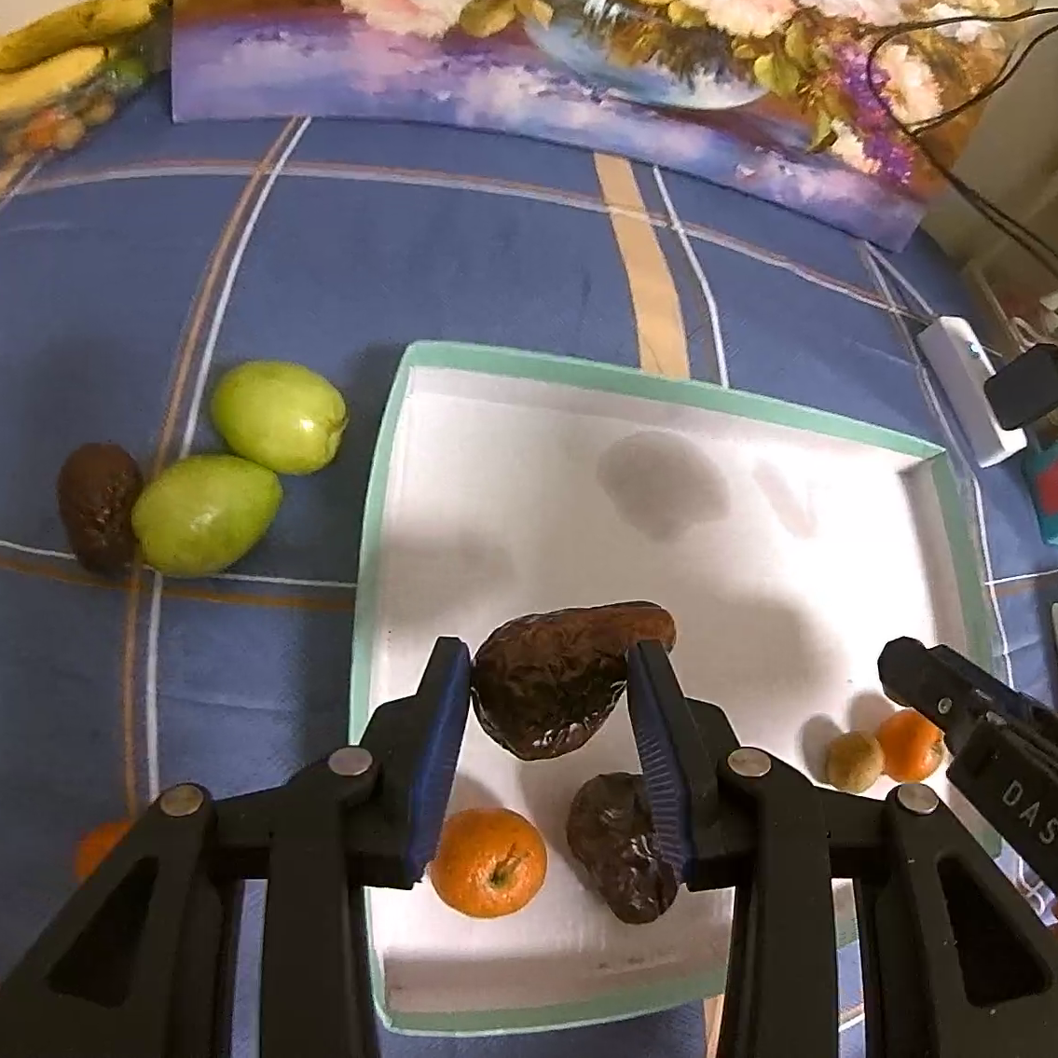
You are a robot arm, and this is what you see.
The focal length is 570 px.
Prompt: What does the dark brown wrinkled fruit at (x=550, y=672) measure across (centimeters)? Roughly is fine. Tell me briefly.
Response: About 3 centimeters, judging by the image.

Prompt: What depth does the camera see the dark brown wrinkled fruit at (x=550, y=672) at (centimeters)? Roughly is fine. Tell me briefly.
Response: Close to 11 centimeters.

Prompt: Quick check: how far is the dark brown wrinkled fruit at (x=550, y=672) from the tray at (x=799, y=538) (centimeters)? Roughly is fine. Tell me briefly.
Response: Straight line: 18 centimeters.

